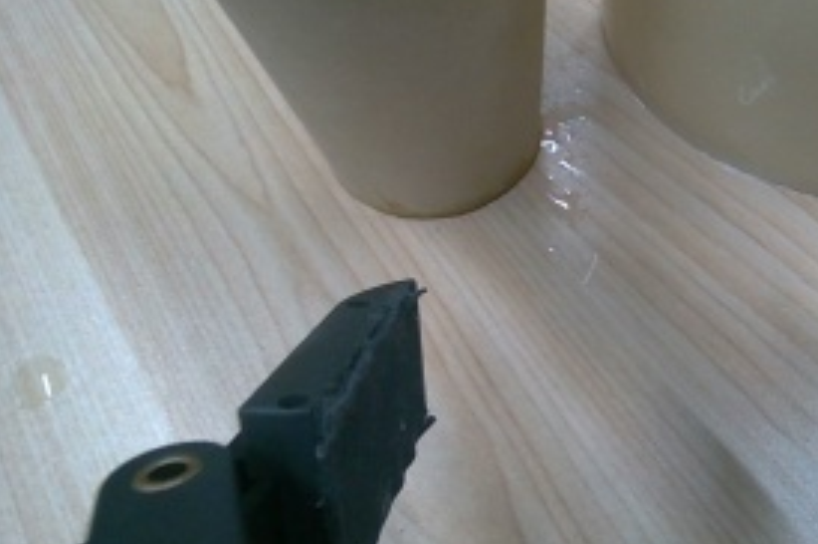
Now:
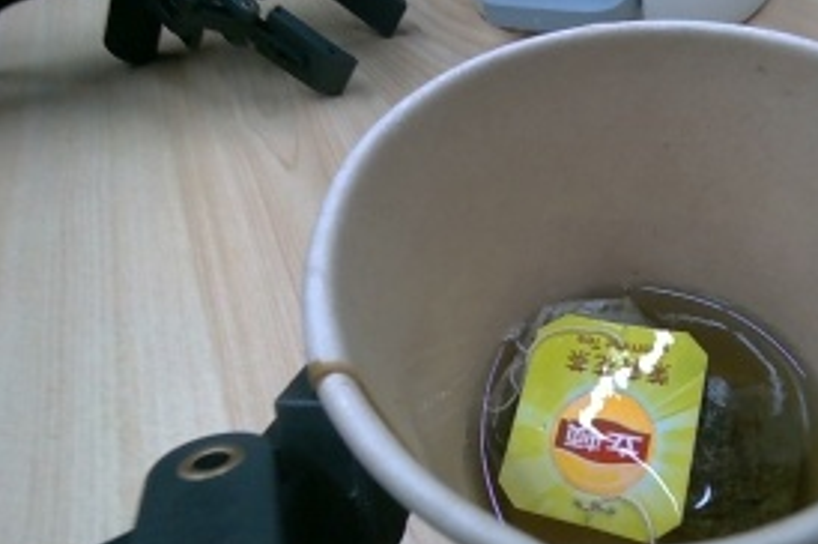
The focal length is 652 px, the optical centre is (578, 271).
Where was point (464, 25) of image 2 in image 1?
out of view
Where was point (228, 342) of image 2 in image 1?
out of view
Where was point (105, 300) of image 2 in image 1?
out of view
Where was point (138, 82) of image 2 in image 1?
out of view
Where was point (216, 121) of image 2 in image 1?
out of view
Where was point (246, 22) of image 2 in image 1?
out of view
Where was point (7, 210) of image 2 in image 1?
out of view
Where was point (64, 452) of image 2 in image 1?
out of view
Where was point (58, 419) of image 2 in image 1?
out of view
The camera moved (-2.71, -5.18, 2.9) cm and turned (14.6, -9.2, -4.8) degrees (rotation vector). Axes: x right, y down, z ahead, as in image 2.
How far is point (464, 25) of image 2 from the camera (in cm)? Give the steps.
In image 1: out of view, so can't triangulate
Estimated depth ≈ 34.9 cm
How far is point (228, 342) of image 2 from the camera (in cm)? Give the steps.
In image 1: out of view, so can't triangulate
Estimated depth ≈ 19.5 cm
